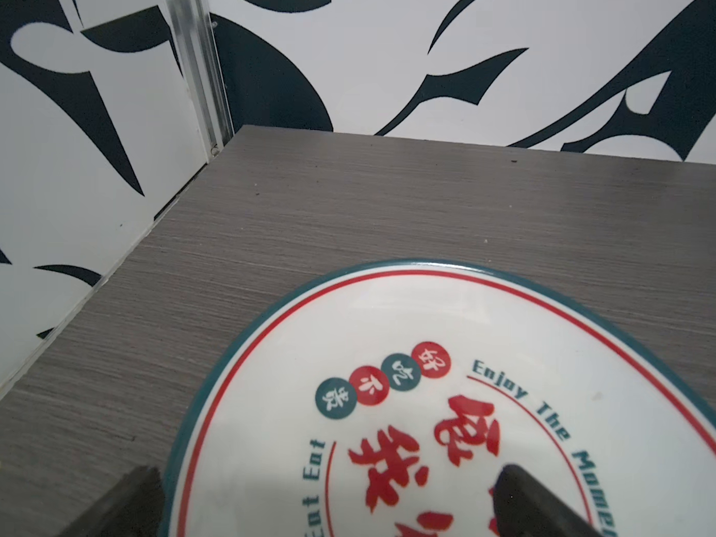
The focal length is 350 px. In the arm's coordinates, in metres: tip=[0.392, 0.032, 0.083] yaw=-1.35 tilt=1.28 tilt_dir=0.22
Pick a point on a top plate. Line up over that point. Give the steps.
Top plate: pixel (416, 373)
Where the gripper would land: (322, 525)
Error right in the picture ~ 0.043 m
Error up in the picture ~ 0.054 m
Picture right, in the arm's axes = (cos(yaw), sin(yaw)) = (cos(-1.35), sin(-1.35)) = (0.219, -0.976)
Picture up, in the arm's axes = (-sin(yaw), cos(yaw)) = (0.976, 0.219)
Move = error right * picture right + error up * picture up = 0.043 * (0.219, -0.976) + 0.054 * (0.976, 0.219) = (0.062, -0.030) m
Target = tip + move = (0.392, 0.032) + (0.062, -0.030) = (0.454, 0.002) m
Length of the move = sqrt(0.062**2 + (-0.030)**2) = 0.069 m
Already lined up (within 0.02 m)? 0.069 >= 0.02, so no
